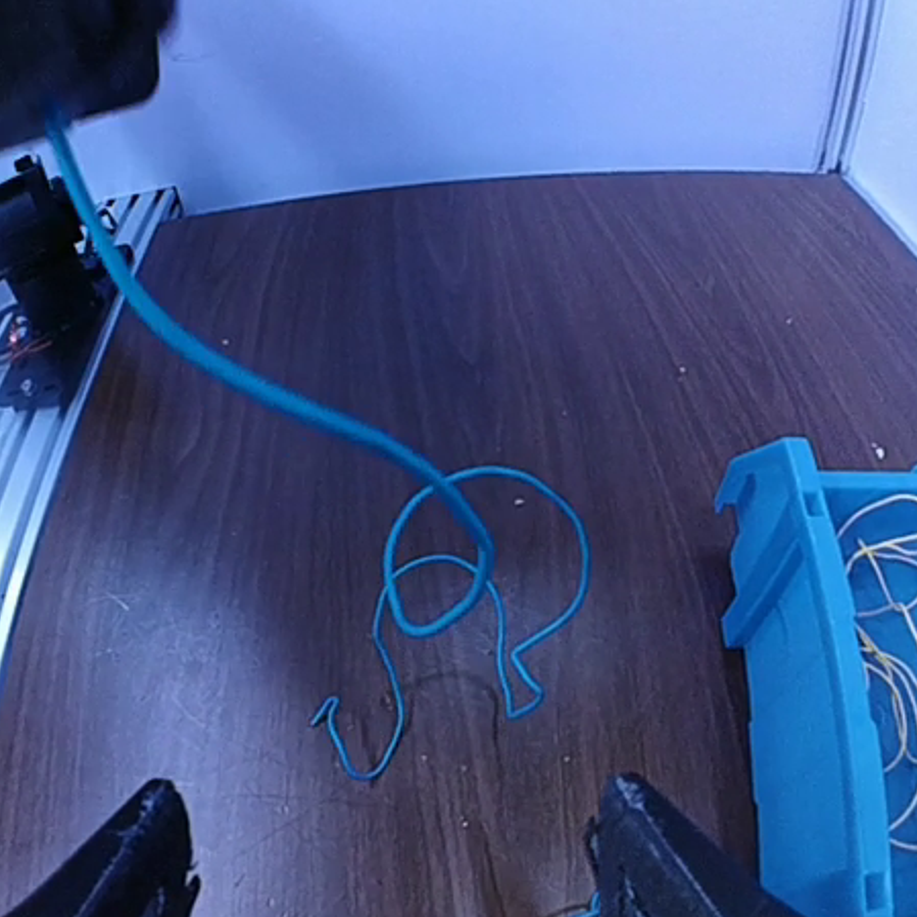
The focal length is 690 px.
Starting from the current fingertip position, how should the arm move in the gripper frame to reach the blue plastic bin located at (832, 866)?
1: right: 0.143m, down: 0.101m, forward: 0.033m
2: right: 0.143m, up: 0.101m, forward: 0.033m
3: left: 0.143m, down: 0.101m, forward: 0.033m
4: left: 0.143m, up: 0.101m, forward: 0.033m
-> 1
